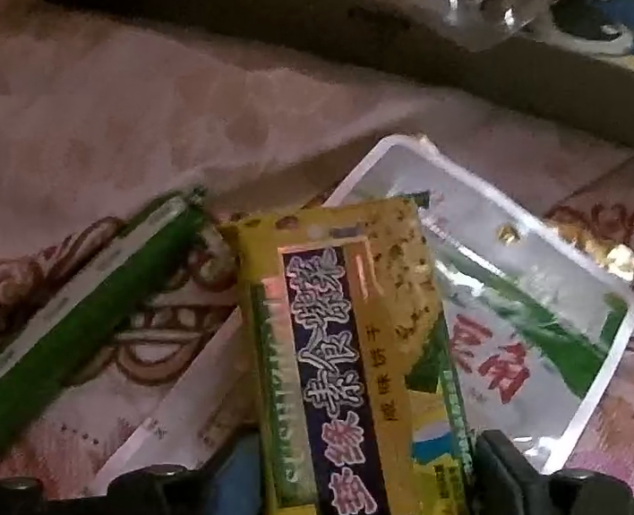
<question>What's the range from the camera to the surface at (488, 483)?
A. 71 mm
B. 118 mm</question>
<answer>B</answer>
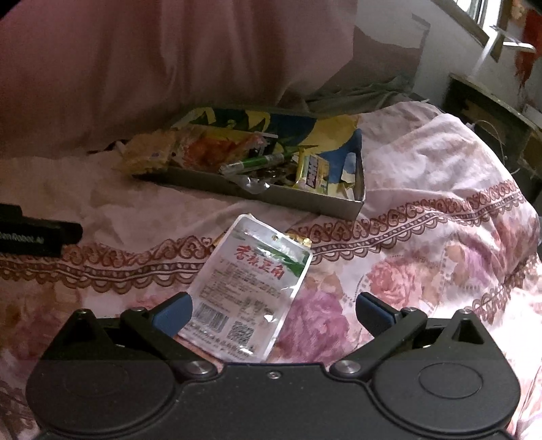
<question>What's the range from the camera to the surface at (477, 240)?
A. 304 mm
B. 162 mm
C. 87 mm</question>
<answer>A</answer>
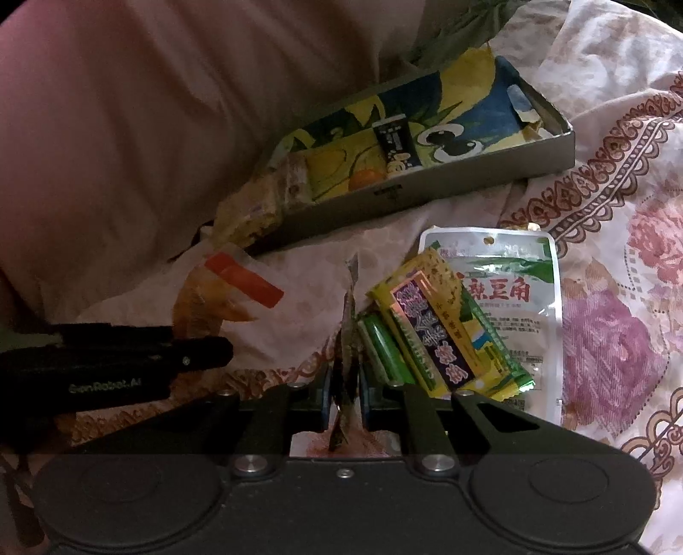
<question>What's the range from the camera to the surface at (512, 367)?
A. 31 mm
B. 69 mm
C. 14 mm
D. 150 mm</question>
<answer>D</answer>
